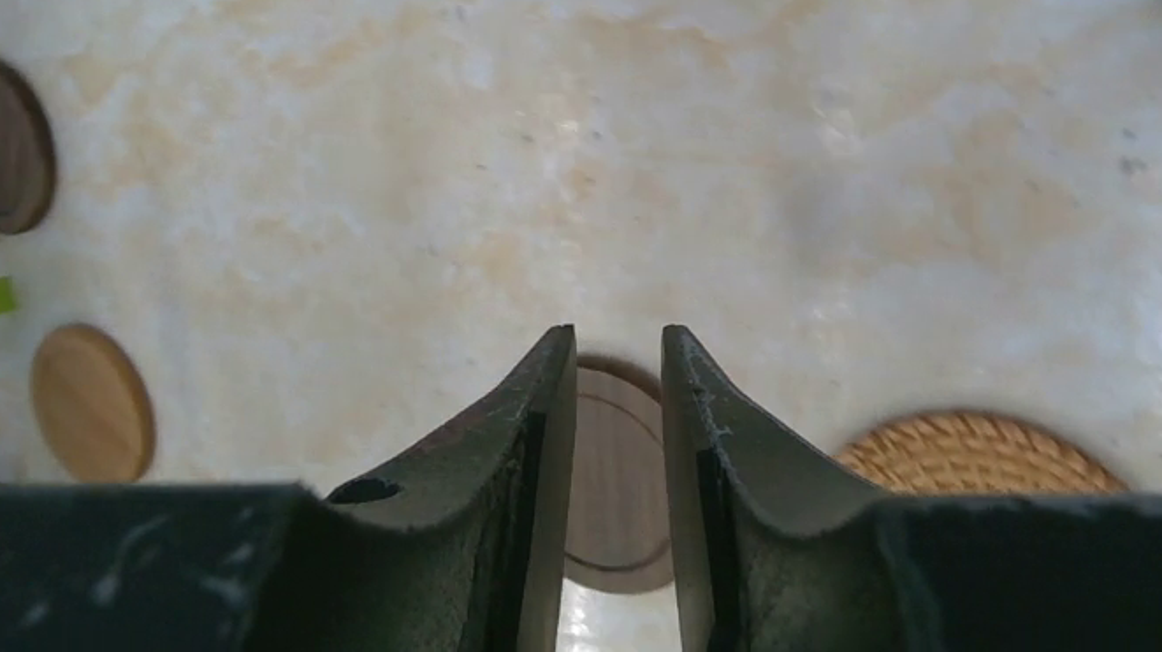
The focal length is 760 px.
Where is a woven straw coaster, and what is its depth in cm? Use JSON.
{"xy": [936, 450], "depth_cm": 22.5}
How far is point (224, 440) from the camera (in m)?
0.36
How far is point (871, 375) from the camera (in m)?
0.23
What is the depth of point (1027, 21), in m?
0.20
